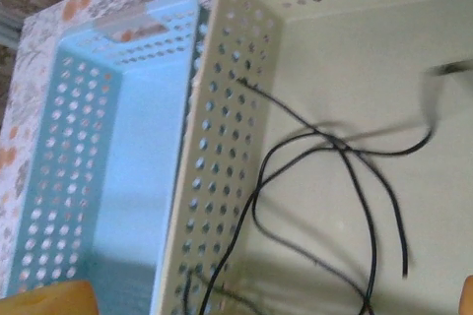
**The blue basket at pixel (103,171): nearer than 20 cm to the end effector's fingertips?**
no

